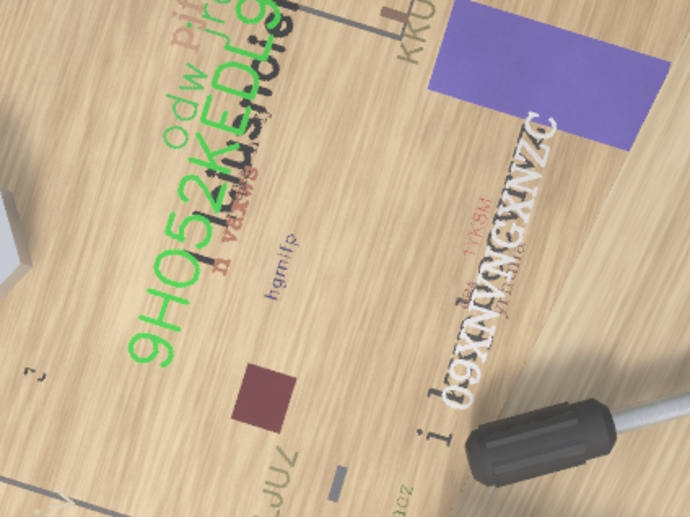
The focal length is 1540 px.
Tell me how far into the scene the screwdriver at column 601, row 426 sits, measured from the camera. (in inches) About 16.6 inches
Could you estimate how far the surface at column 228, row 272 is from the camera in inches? About 17.3 inches
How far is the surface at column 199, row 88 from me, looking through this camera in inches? About 17.3 inches
